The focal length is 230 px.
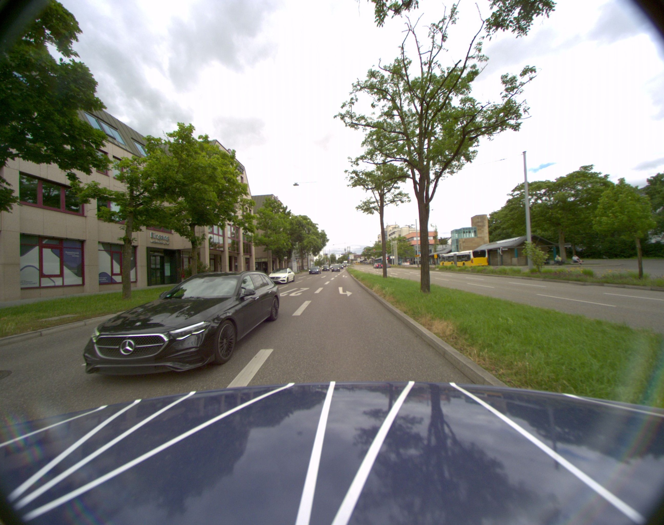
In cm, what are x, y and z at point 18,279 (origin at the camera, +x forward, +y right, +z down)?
(1203, -1627, 72)

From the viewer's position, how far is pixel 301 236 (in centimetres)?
4062

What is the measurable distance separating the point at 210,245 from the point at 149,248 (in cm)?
507

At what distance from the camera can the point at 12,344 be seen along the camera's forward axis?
527cm

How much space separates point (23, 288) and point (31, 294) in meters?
0.53

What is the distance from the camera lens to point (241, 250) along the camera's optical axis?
98.7 ft

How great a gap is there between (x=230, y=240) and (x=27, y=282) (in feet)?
53.2

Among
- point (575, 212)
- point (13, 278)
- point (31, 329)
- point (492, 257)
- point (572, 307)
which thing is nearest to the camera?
point (31, 329)

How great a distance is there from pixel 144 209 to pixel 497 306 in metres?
16.2

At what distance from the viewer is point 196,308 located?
437cm

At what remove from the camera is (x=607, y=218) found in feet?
45.1

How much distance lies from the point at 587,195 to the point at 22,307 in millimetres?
52275

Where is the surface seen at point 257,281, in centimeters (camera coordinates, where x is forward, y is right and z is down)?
(620, -203, 42)

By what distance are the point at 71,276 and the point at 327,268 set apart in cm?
4756

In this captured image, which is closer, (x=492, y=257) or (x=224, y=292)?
(x=224, y=292)

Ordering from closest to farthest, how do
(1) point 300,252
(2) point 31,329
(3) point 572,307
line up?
1. (2) point 31,329
2. (3) point 572,307
3. (1) point 300,252

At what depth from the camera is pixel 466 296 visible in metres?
9.51

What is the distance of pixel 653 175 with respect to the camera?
39.2 m

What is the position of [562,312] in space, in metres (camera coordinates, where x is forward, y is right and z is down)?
(7.27, 7.14, 1.47)

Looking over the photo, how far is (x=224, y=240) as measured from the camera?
26325 millimetres

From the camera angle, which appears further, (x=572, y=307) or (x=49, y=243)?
(x=49, y=243)

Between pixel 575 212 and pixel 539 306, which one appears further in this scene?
pixel 575 212

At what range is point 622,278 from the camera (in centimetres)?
1262
